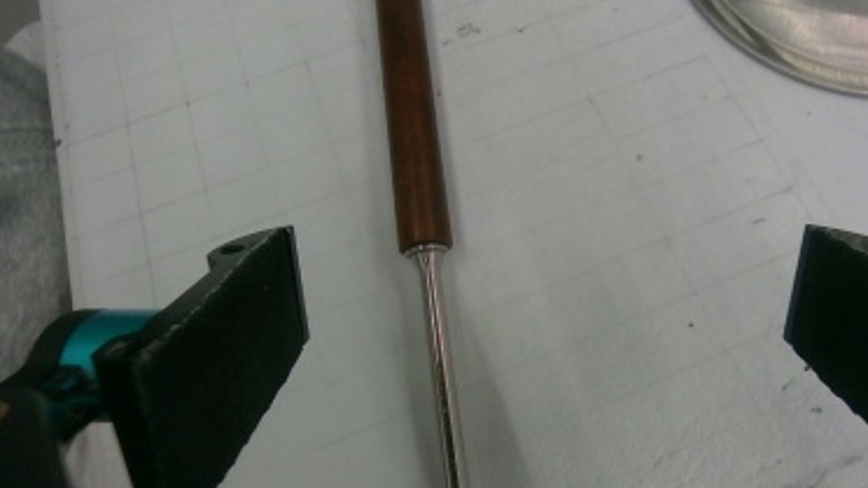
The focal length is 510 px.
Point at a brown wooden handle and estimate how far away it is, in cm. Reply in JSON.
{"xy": [411, 131], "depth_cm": 17.0}
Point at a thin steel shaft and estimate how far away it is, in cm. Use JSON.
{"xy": [425, 255], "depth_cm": 16.4}
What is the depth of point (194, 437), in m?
0.066
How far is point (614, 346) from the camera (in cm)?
15.8
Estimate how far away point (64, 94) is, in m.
0.201
